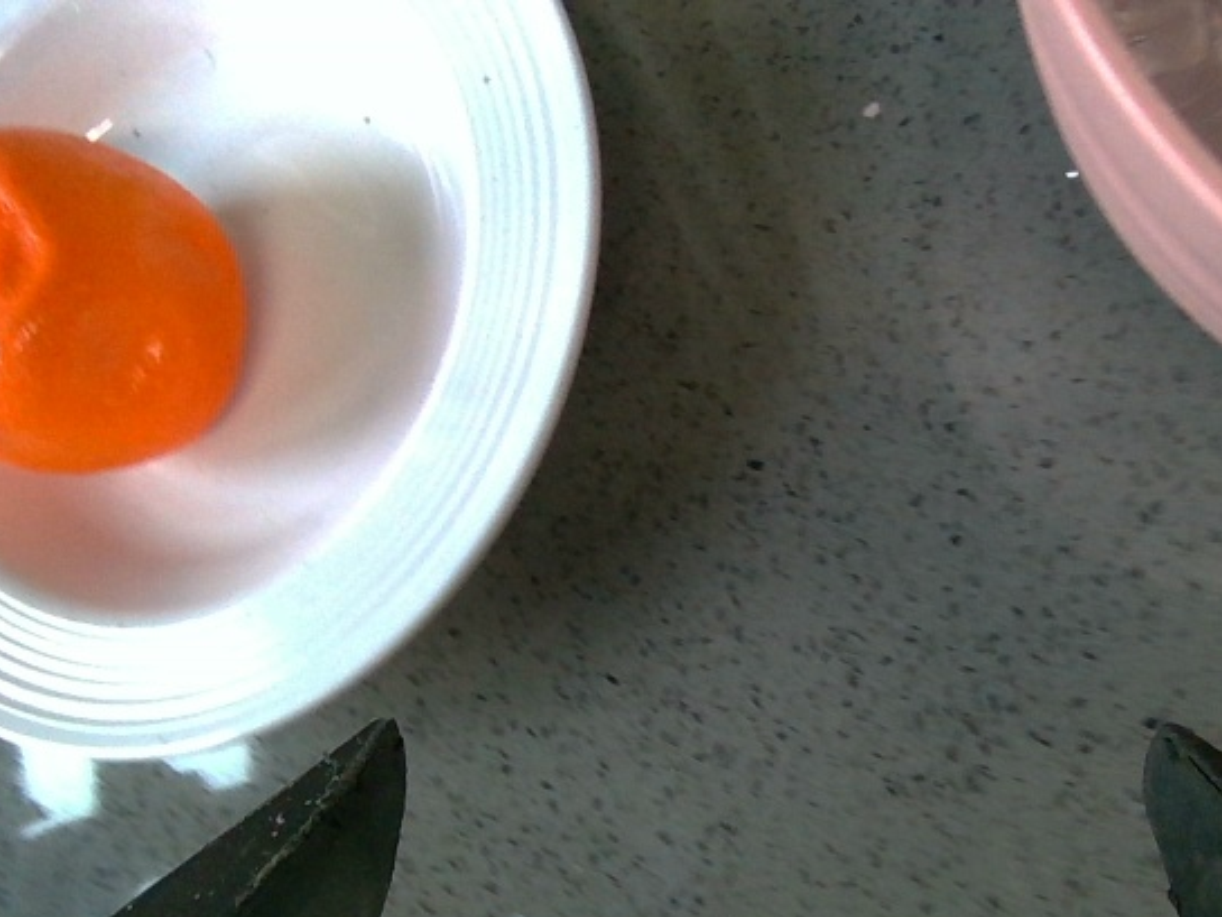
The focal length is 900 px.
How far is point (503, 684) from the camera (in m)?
0.203
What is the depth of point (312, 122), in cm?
21.9
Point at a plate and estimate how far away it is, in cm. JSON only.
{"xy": [391, 155], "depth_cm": 21.3}
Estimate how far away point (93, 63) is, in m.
0.223
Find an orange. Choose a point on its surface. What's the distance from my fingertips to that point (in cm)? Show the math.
Where the fingertips would meet: pixel (772, 749), depth ~ 10.0 cm
Orange: pixel (110, 270), depth ~ 17.9 cm
Ahead = object depth - fingertip depth = 17.9 - 10.0 = 7.9 cm
Right of the fingertips ~ -12.8 cm
Down from the fingertips ~ -7.9 cm
Distance = sqrt(ahead**2 + right**2 + down**2) = sqrt(7.9**2 + (-12.8)**2 + (-7.9)**2) = 17.0 cm
